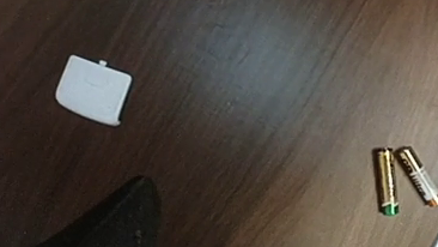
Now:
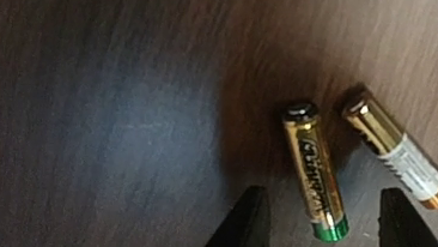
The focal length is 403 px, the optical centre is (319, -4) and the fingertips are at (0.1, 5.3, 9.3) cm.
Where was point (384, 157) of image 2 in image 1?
[413, 174]
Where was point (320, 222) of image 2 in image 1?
[389, 203]
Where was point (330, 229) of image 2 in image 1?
[391, 208]
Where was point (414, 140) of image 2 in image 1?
[426, 170]
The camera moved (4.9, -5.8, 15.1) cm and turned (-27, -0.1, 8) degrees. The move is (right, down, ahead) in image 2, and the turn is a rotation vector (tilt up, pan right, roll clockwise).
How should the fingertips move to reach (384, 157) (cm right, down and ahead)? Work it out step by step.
Same point in image 1: (413, 174)
Lens distortion: too large to triangulate
Depth ≈ 10.3 cm
Right of the camera ≈ 1.8 cm
Down from the camera ≈ 4.4 cm
From the fingertips = (right, down, depth) − fingertips = (1.8, 4.4, 10.3) − (0.1, 5.3, 9.3) = (1.7, -0.9, 1.0) cm
Between the fingers? maybe
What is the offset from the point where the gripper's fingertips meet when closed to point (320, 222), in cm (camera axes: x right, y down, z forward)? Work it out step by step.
Same point in image 1: (389, 203)
Lens distortion: noticeable, but triangulation still works here
Without the rotation = (389, 203) rotated by (27, 0.1, -8) degrees = (395, -12)
Shift in y = -12 − 222 = -234 px
Pixels from centre = -12 − (-4) = -8 px
Depth = (focal length × move down − pixels from centre × move ahead) / shift = (403 × (-5.8) − (-8) × 15.1) / (-234) = (-2337.4 − (-120.8)) / (-234) = -2216.6 / (-234) = 9.5 cm
Right of the camera ≈ 0.0 cm
Down from the camera ≈ 5.9 cm
From the fingertips = (right, down, depth) − fingertips = (0.0, 5.9, 9.5) − (0.1, 5.3, 9.3) = (-0.1, 0.6, 0.2) cm
Between the fingers? yes
